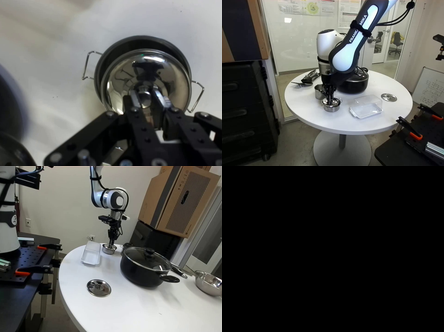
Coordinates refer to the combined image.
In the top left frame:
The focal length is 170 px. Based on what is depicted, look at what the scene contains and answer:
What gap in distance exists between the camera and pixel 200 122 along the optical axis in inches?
4.54

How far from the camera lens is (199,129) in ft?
0.324

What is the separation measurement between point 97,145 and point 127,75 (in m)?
0.096

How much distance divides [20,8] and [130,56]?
14.5 cm

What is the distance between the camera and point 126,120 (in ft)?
0.400

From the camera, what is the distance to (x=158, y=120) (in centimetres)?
14.1

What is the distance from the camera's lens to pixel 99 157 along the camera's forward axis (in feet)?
0.330

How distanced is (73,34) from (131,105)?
0.388ft

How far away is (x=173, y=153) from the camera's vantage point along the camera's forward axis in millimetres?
88

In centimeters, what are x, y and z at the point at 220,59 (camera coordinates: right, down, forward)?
(12.7, -2.7, 19.4)

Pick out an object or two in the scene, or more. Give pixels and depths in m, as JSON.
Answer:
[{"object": "shiny domed silver lid", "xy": [173, 71], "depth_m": 0.172}, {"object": "pot", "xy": [140, 37], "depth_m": 0.181}]

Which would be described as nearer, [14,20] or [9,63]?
[14,20]

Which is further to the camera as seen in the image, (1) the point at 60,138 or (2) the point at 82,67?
(1) the point at 60,138

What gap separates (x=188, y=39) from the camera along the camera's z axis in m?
0.191

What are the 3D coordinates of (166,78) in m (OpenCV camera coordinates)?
(0.057, -0.005, 0.174)

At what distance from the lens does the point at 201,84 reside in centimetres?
20.9

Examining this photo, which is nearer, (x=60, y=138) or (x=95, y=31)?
(x=95, y=31)

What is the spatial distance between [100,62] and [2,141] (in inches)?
4.77
